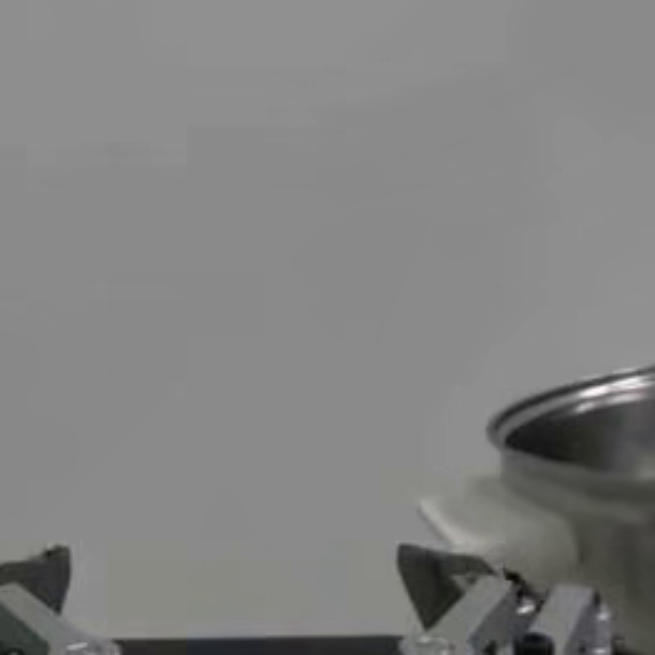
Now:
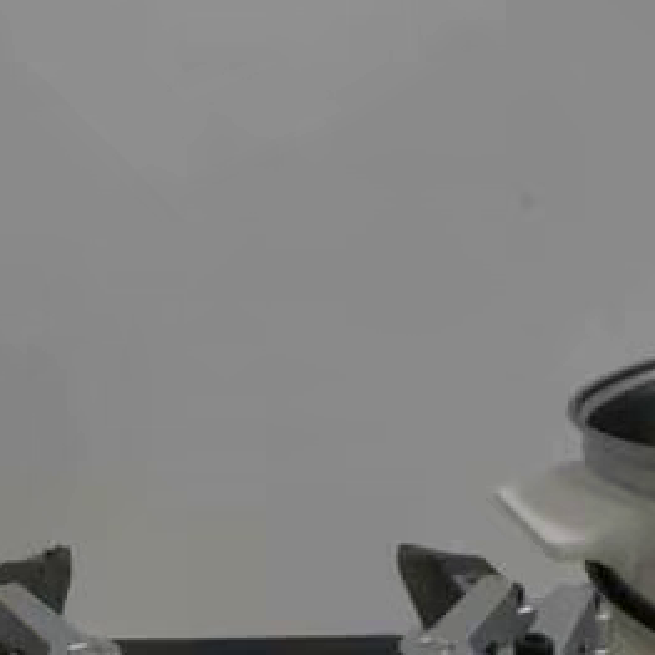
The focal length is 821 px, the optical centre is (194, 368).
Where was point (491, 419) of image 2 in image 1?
[430, 437]
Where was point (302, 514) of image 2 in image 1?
[247, 525]
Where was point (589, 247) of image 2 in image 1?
[524, 275]
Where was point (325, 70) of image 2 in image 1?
[278, 98]
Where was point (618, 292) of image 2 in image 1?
[551, 319]
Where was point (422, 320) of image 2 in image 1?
[366, 340]
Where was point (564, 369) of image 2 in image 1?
[499, 391]
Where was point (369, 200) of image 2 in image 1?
[318, 223]
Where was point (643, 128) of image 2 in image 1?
[577, 164]
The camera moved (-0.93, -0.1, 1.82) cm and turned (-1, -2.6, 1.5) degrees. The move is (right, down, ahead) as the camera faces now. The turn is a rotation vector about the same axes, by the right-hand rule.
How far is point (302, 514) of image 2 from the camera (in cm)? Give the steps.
In image 1: (247, 525)
Lens distortion: small
Without the rotation = (247, 525) rotated by (1, 2.6, -1.5) degrees = (288, 509)
Disparity in x = 288 - 302 = -14 px
Pixels from centre = 288 - 194 = 94 px
Depth = (focal length · move right - pixels from centre · move ahead) / disparity = (821 · (-0.93) - 94 · 1.82) / (-14) = (-763.53 - 171.08) / (-14) = -934.61 / (-14) = 66.8 cm
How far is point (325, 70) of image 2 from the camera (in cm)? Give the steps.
In image 1: (278, 98)
Lens distortion: small
Without the rotation = (278, 98) rotated by (1, 2.6, -1.5) degrees = (309, 78)
Disparity in x = 309 - 325 = -16 px
Pixels from centre = 309 - 194 = 115 px
Depth = (focal length · move right - pixels from centre · move ahead) / disparity = (821 · (-0.93) - 115 · 1.82) / (-16) = (-763.53 - 209.3) / (-16) = -972.83 / (-16) = 60.8 cm
